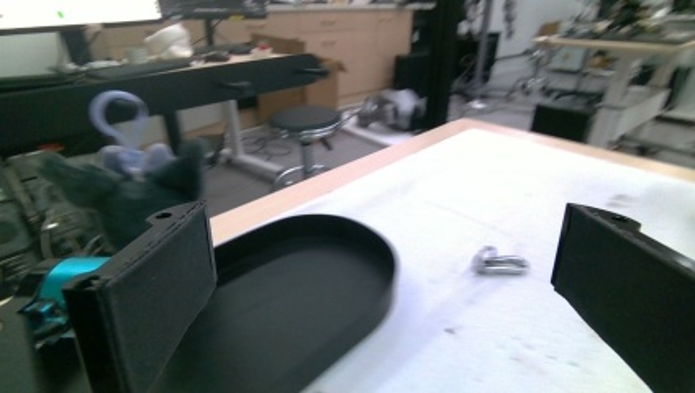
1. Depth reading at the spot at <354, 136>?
8.4 ft
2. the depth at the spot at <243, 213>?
1.6 ft
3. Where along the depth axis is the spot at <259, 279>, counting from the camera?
1.1 ft
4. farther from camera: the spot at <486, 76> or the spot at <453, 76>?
the spot at <486, 76>
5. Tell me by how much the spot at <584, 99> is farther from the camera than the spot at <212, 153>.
3.6 ft
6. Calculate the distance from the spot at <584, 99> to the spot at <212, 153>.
10.8 ft
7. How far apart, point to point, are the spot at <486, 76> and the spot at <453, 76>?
9.5 ft
